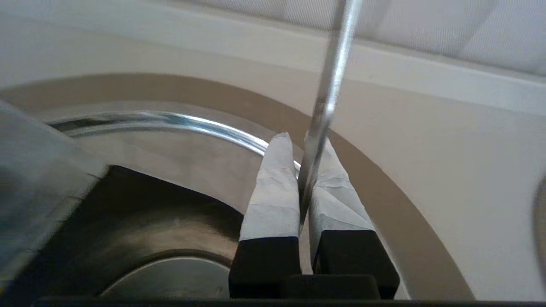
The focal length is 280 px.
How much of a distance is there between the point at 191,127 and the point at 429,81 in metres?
0.20

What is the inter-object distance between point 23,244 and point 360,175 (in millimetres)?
175

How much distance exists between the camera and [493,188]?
0.19 m

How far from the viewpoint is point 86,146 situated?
0.16 m

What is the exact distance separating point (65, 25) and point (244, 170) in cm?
19.4

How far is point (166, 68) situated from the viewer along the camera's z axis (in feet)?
0.69

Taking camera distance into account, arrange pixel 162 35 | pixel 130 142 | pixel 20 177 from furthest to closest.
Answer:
pixel 162 35 > pixel 130 142 > pixel 20 177

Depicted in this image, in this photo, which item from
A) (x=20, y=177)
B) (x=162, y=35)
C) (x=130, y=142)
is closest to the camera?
(x=20, y=177)

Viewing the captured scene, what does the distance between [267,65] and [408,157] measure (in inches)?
5.23

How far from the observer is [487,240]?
0.538ft

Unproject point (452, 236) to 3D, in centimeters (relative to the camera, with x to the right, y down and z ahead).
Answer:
(10.6, 4.7, 16.3)

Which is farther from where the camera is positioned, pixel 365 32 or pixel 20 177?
pixel 365 32

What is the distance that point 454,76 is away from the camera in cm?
23.7

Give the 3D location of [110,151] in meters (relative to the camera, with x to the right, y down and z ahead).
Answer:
(-0.093, -0.003, 0.156)

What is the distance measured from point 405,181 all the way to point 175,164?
5.80 inches

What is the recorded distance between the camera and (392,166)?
0.19 meters

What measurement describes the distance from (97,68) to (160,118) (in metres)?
0.07

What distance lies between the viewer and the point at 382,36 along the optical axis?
0.772ft

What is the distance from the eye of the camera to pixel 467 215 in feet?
0.57

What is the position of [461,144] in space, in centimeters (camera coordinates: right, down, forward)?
(14.8, -1.0, 21.6)

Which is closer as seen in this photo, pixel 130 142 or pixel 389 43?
pixel 130 142

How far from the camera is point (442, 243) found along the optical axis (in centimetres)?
15.8

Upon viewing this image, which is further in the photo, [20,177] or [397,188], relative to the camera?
[397,188]
